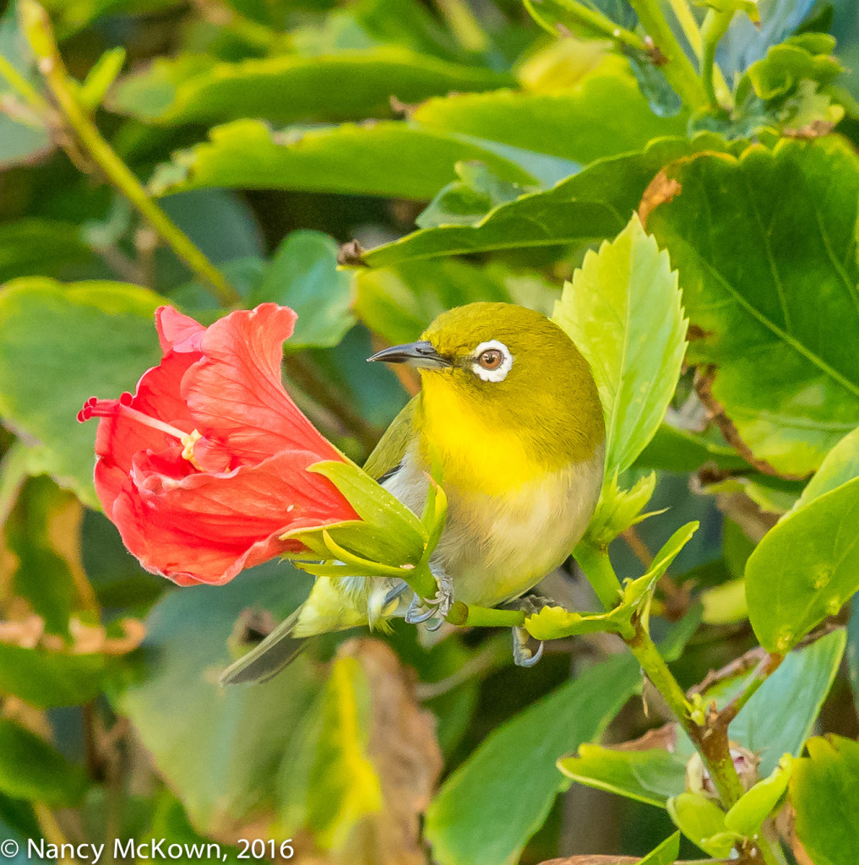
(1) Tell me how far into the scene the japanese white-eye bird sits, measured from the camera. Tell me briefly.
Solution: Maybe 31.4 centimeters.
